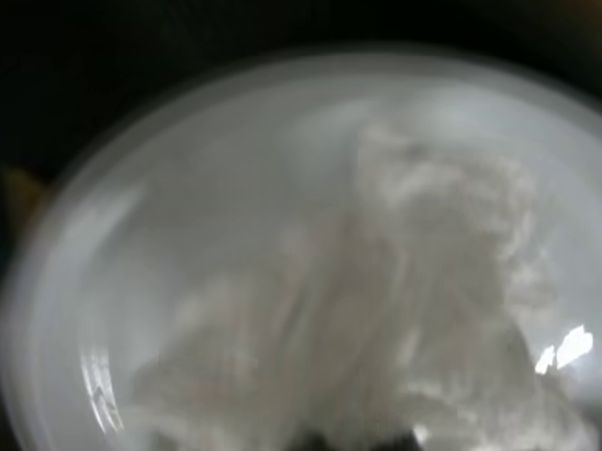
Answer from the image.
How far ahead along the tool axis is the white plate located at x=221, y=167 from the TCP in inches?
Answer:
1.8
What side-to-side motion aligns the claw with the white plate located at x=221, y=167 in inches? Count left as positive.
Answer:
+1.3
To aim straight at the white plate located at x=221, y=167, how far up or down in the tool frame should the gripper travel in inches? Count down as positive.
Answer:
-1.4
